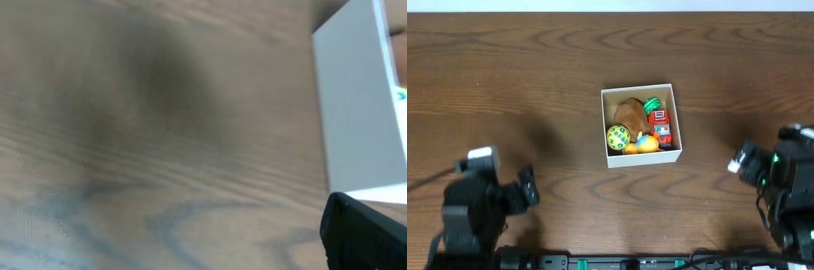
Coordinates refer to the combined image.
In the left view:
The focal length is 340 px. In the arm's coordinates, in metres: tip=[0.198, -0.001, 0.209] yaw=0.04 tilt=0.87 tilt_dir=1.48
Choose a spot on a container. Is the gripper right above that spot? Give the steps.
Container: at (352, 100)
Going straight down, the gripper lands at: (112, 228)
Offset right in the picture ≈ 0.209 m
Offset up in the picture ≈ 0.110 m
Picture right, in the arm's axes = (cos(yaw), sin(yaw)) = (cos(0.04), sin(0.04)) = (0.999, 0.040)
Picture up, in the arm's axes = (-sin(yaw), cos(yaw)) = (-0.040, 0.999)
Move = offset right × picture right + offset up × picture up = 0.209 × (0.999, 0.040) + 0.110 × (-0.040, 0.999) = (0.204, 0.118) m
New position = tip + move = (0.198, -0.001) + (0.204, 0.118) = (0.402, 0.117) m
Distance to move = √(0.204² + 0.118²) = 0.236 m
Lined up (within 0.02 m)? 0.236 ≥ 0.02, so no
